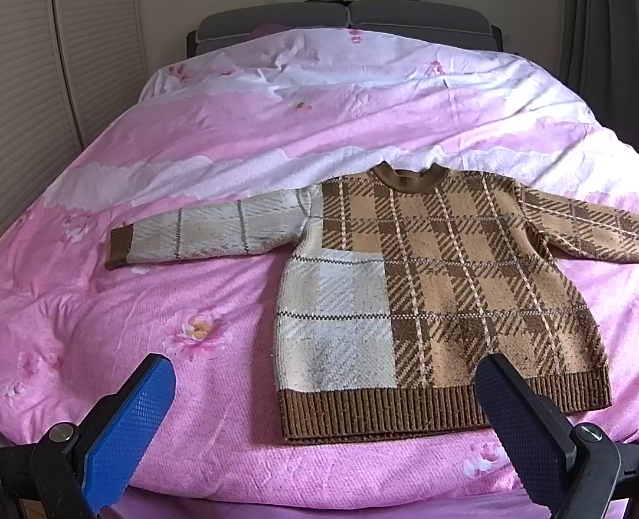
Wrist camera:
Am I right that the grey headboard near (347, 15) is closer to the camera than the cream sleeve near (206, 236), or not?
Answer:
No.
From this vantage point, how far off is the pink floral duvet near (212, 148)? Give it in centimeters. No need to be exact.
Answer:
~69 centimeters.
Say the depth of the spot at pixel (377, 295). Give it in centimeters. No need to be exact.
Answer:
~41 centimeters.
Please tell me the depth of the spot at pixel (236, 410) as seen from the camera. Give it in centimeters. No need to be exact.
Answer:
~33 centimeters.
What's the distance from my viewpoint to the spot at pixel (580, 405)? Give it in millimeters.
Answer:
~287 millimeters.
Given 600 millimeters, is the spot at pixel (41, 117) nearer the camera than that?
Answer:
No.
